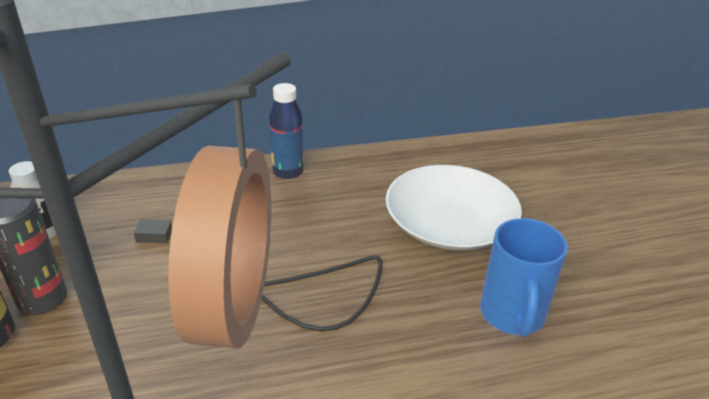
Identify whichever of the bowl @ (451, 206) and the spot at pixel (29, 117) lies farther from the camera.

the bowl @ (451, 206)

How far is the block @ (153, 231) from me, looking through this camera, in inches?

30.6 inches

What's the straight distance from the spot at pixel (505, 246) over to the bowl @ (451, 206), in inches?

6.7 inches

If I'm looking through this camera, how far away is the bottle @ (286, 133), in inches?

33.7 inches

